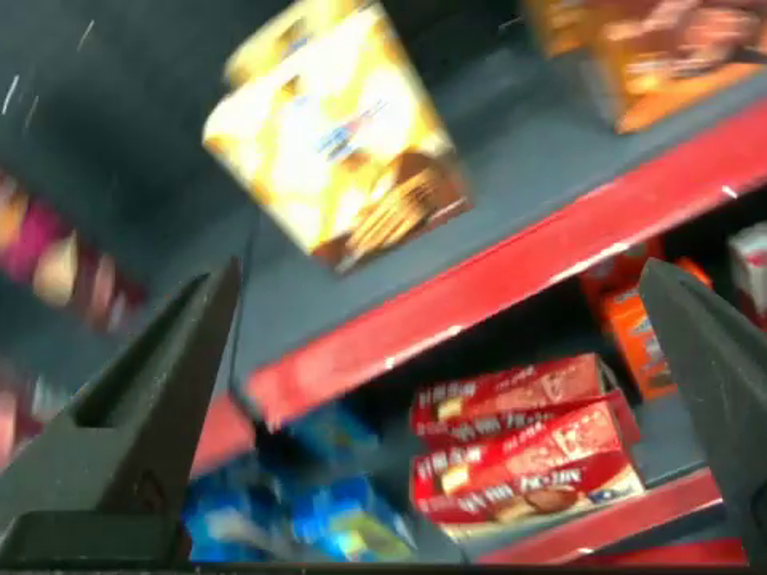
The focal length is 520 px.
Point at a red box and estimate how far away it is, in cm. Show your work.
Location: (470, 409)
Opposite edges: (413, 404), (624, 397)
Apparent size = sqrt((624 - 413)^2 + (404 - 397)^2) = 211 px
Actual size: about 25.4 cm
Distance = focal length * actual size / apparent size = 520 * 25.4 / 211 = 62.6 cm
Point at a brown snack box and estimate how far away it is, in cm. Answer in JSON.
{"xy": [676, 47], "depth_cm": 29.8}
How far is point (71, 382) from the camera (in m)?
0.53
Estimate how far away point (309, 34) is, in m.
0.36
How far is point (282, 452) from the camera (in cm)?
83.0
